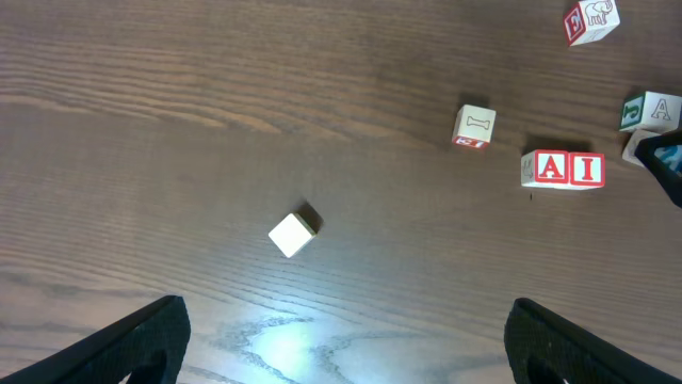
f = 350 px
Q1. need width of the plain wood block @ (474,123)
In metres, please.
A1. Approximately 0.033 metres.

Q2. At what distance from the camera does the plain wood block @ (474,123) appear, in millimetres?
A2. Somewhere near 314 millimetres.

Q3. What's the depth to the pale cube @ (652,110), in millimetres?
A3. Approximately 301 millimetres.

